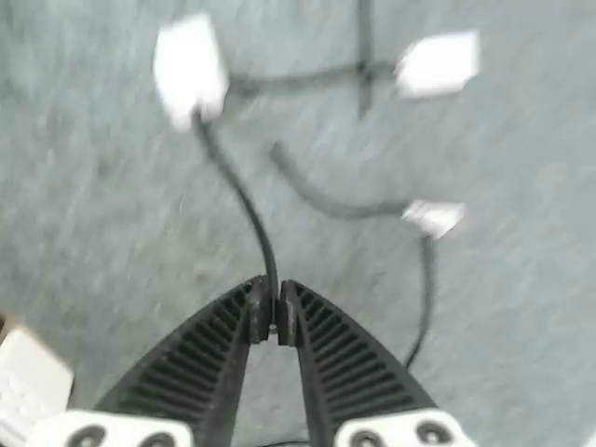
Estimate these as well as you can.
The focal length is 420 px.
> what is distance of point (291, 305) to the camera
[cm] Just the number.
12.0
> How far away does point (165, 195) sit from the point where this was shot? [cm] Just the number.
25.7
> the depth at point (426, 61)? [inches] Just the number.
12.2
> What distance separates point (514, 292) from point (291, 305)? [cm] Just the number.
34.1
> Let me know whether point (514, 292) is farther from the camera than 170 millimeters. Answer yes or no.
Yes
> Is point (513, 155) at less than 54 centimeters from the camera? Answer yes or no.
Yes
